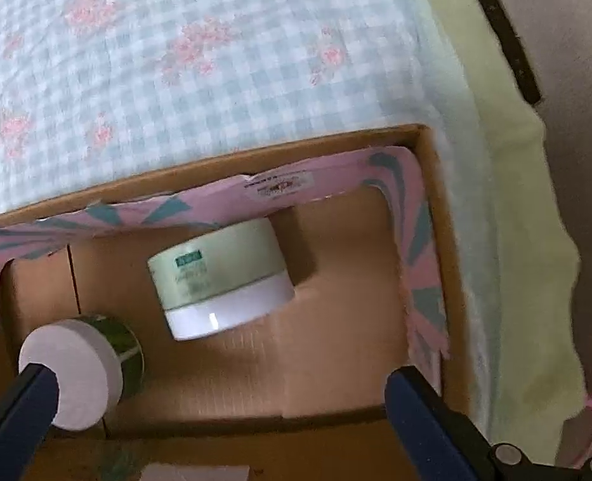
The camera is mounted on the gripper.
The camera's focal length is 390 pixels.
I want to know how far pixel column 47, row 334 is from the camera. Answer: Along the camera's viewing axis, pixel column 47, row 334 is 18.8 centimetres out.
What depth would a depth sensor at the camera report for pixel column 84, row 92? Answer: From the lens, pixel column 84, row 92 is about 24.2 centimetres away.
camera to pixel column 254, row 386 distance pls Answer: From the viewpoint of this photo, pixel column 254, row 386 is 23.2 centimetres away.
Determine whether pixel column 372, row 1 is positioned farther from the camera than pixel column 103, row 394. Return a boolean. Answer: True
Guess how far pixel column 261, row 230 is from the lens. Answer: Measured from the camera, pixel column 261, row 230 is 18.3 centimetres away.
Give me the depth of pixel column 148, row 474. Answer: From the viewpoint of this photo, pixel column 148, row 474 is 18.6 centimetres away.
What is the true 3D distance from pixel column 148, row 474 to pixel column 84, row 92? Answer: Pixel column 84, row 92 lies at a distance from pixel column 148, row 474 of about 26.5 centimetres.
